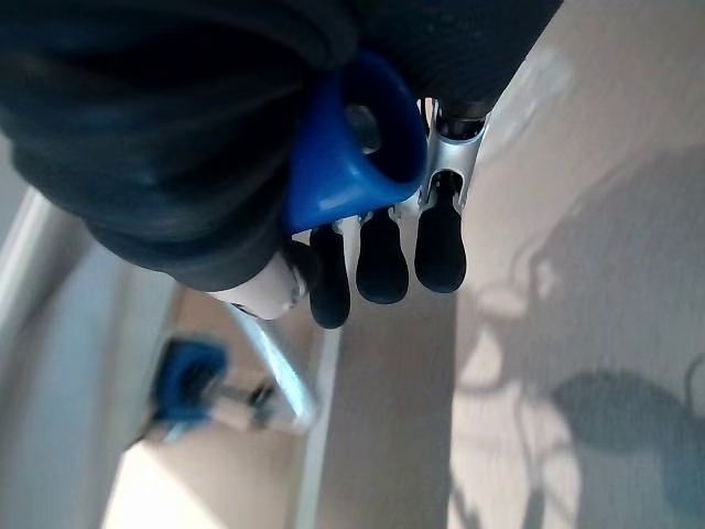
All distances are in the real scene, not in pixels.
How far is the spot at [387, 57] away from the spot at [305, 274]?

6 centimeters.

distance from camera to the spot at [305, 274]?

10 centimeters.

Looking at this photo, is the spot at [18, 272] or the spot at [387, 57] farther from where the picture was taken?

The spot at [18, 272].

Depth of the spot at [368, 183] from the viewer?

7 centimeters.

Given the spot at [435, 254] and the spot at [358, 51], return the one closer to the camera.

The spot at [358, 51].

